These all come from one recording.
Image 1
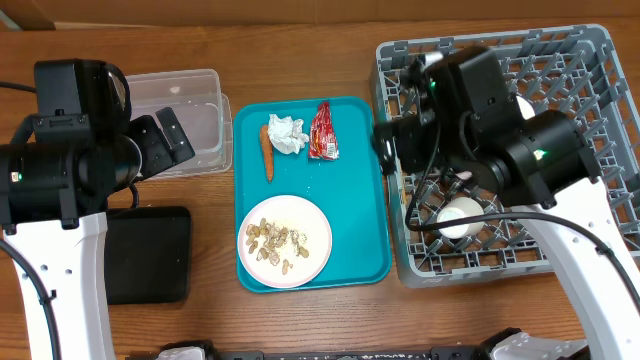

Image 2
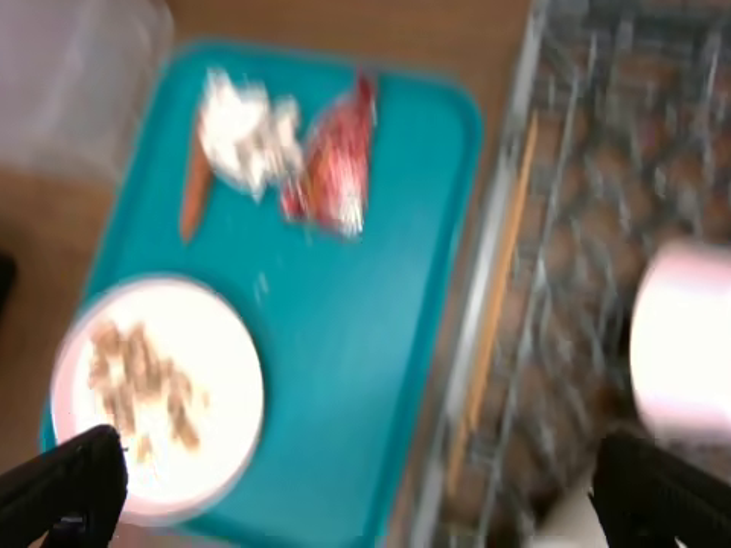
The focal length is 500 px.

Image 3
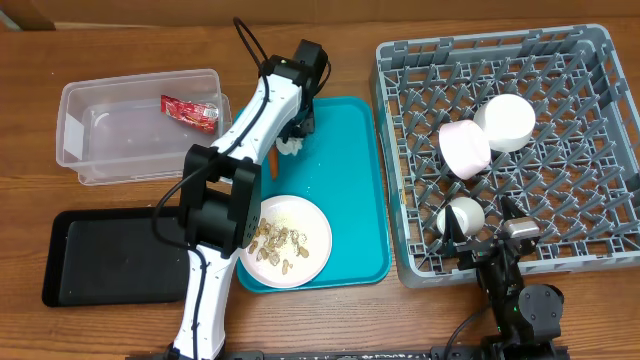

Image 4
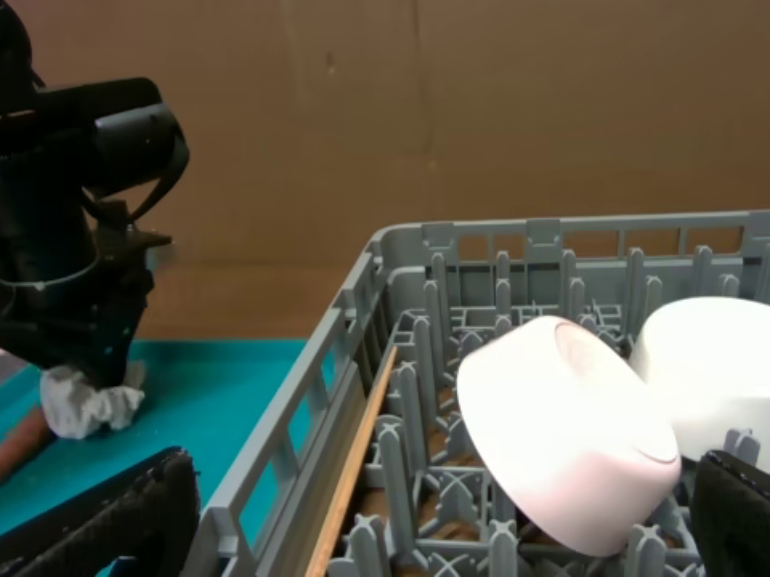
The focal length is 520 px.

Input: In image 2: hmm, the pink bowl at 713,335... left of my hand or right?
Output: right
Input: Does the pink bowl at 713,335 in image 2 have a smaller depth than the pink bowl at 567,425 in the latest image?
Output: No
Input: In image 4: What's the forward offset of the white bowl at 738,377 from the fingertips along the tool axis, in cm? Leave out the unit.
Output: 13.9
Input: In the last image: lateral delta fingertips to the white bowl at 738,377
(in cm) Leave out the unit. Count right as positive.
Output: 14.2
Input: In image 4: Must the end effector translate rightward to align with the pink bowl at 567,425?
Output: Yes
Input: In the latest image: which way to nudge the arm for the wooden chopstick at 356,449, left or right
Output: left
